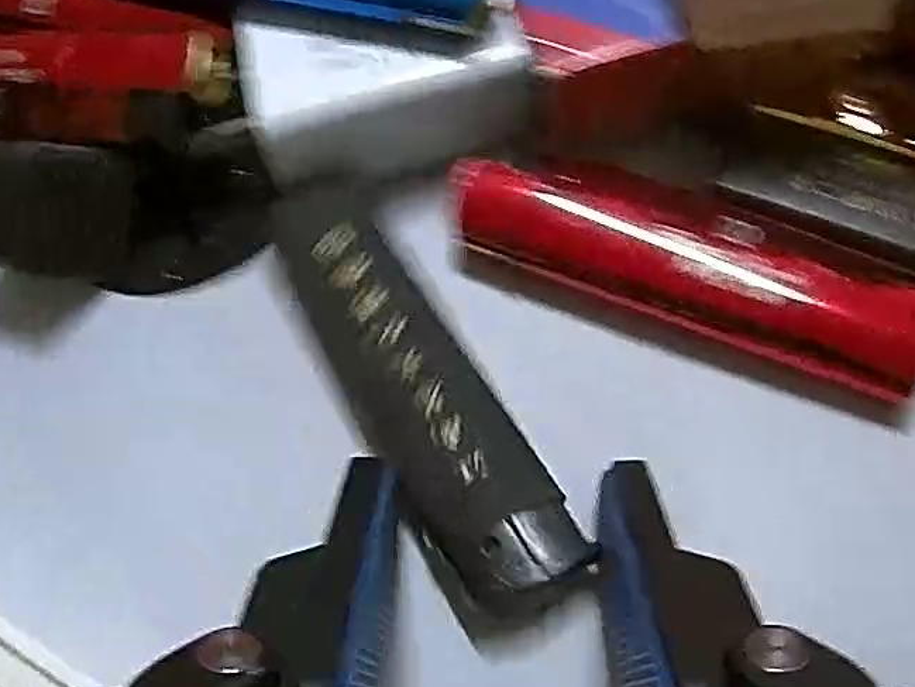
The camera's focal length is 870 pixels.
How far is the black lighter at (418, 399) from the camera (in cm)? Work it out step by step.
True size ≈ 2.0 cm
Opposite edges: (361, 432), (477, 367)
Size in the image = sqrt((477 - 361)^2 + (432 - 367)^2) = 133 px
Depth = focal length * true size / size in the image = 870 * 2.0 / 133 = 13.1 cm
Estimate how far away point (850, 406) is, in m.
0.129
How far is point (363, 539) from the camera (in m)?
0.096
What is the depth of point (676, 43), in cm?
14.2
